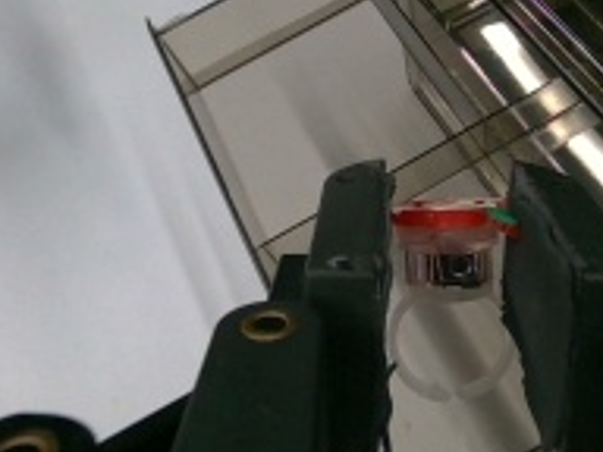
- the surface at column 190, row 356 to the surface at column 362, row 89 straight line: 129 mm
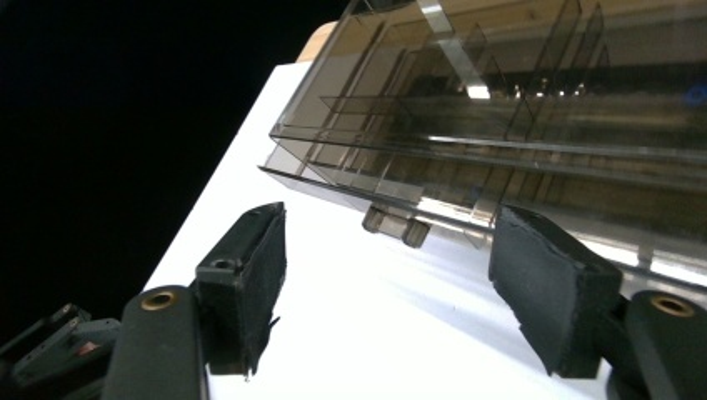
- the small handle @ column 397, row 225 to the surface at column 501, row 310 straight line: 93 mm
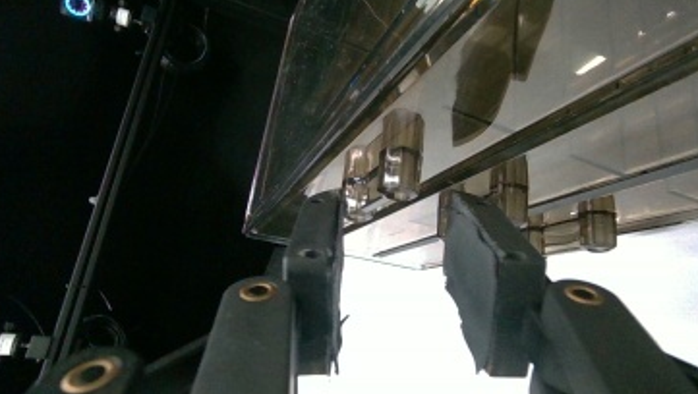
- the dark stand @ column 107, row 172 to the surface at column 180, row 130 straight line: 220 mm
